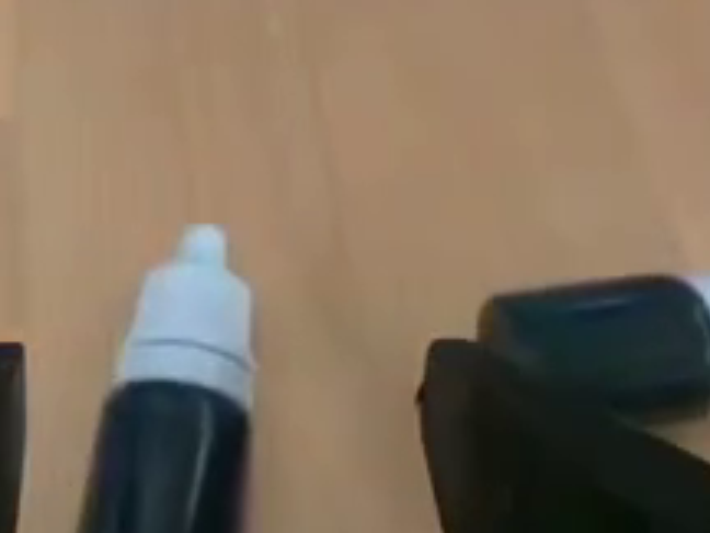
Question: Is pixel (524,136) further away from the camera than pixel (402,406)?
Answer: Yes

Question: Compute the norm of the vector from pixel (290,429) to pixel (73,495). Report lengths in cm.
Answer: 2.9 centimetres

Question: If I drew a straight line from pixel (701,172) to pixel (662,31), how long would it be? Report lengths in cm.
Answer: 2.7 centimetres

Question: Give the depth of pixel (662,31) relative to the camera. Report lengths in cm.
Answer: 18.1 centimetres

